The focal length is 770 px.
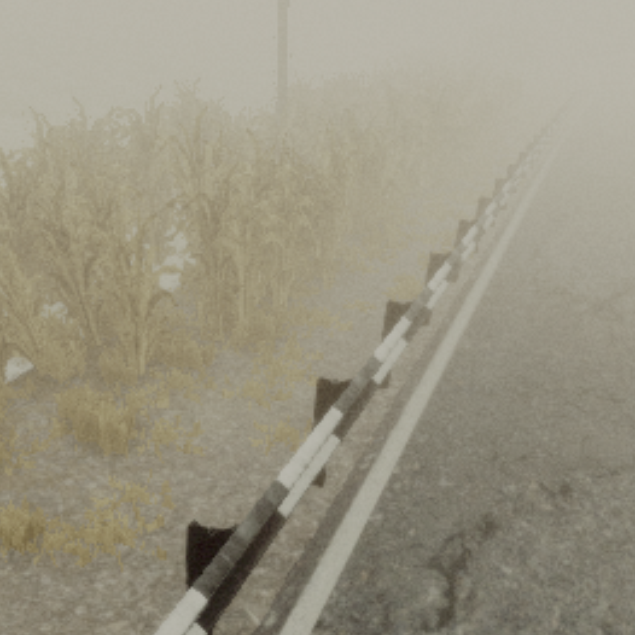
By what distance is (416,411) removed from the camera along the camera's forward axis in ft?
23.1

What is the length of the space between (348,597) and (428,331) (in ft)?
16.9

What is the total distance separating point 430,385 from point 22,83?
83.6 feet

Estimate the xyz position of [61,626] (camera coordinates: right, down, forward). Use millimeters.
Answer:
(-1473, 1803, 4388)

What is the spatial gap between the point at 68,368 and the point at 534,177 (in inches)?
620

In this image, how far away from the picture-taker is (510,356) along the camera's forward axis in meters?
8.45

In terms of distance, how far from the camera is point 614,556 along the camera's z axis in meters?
5.03

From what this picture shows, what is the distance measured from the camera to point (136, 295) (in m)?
7.28

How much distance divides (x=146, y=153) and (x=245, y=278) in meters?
4.73

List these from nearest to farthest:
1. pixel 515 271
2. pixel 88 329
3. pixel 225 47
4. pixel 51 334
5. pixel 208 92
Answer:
pixel 51 334
pixel 88 329
pixel 515 271
pixel 208 92
pixel 225 47

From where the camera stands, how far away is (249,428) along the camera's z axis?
267 inches

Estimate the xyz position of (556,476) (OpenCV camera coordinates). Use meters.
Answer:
(1.95, 1.31, 6.02)

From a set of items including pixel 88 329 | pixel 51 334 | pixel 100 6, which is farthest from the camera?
pixel 100 6

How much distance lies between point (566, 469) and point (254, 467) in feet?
8.42

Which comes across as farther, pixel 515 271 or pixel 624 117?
pixel 624 117

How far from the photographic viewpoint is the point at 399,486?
19.0ft

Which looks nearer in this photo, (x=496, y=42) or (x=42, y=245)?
(x=42, y=245)

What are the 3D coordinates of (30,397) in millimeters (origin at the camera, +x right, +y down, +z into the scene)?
(-2518, 756, 7060)

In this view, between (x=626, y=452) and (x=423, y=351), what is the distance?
2815mm

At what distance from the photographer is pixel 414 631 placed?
4.27 metres

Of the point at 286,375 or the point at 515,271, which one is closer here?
the point at 286,375

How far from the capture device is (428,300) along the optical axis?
7.62 metres
